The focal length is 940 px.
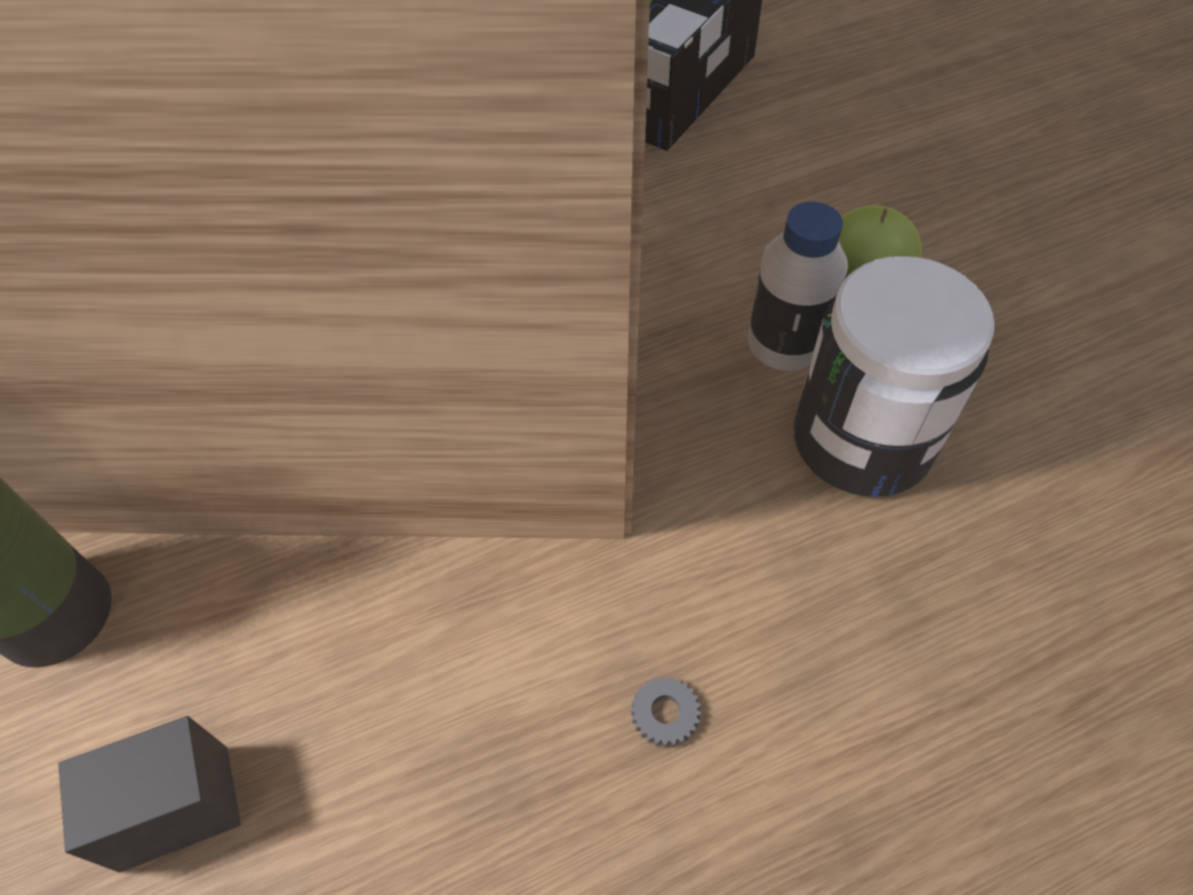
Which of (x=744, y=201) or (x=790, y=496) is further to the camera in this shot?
(x=744, y=201)

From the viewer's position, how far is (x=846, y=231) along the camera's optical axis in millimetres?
578

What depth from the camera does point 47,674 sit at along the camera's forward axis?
0.482 metres

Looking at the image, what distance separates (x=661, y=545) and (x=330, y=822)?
0.707ft

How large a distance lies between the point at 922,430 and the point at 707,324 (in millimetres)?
175

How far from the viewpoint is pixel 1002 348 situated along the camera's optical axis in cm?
58.8

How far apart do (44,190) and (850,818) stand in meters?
0.418

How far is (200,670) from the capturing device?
1.582 feet

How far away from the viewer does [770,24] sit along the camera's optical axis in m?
0.776

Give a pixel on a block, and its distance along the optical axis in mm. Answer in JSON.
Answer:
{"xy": [147, 796], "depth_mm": 399}

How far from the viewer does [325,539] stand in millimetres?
522

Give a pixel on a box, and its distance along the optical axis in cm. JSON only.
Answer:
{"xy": [694, 60], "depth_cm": 65.7}

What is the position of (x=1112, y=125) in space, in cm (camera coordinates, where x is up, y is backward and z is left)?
(24.0, -70.1, -38.5)

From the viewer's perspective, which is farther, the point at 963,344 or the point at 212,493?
the point at 212,493

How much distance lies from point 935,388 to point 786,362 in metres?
0.136

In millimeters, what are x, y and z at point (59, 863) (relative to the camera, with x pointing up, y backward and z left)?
(-192, -433, 247)

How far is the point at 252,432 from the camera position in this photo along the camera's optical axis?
43.7 cm

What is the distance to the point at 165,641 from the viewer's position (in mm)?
491

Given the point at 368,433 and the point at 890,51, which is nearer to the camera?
the point at 368,433
